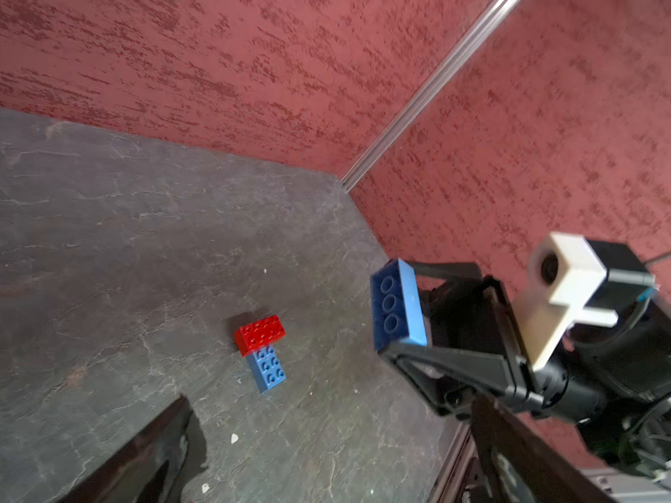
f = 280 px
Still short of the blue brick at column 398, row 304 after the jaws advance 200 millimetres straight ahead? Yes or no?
No.
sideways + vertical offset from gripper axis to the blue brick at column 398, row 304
46 millimetres right and 36 millimetres down.
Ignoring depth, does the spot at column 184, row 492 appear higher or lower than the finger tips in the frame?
Lower.
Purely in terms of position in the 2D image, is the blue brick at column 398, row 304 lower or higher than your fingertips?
Higher.
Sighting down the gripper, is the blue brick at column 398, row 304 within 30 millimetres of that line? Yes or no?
No.
